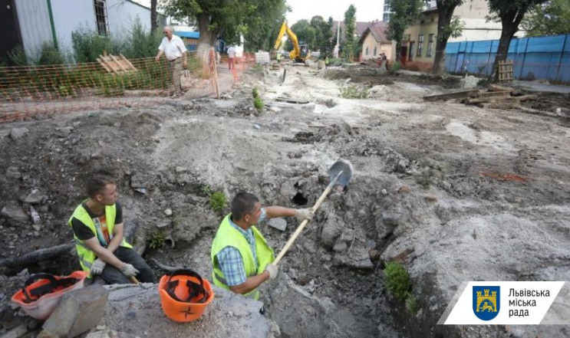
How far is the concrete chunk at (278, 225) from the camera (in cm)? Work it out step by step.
Endpoints: (268, 220), (286, 227)
Physical size ≈ 27.0 cm
Apparent size = sqrt((286 - 268)^2 + (227 - 220)^2) = 19 px
Focal length ≈ 350 px
Distance = focal length * physical size / apparent size = 350 * 27.0 / 19 = 497.4 cm
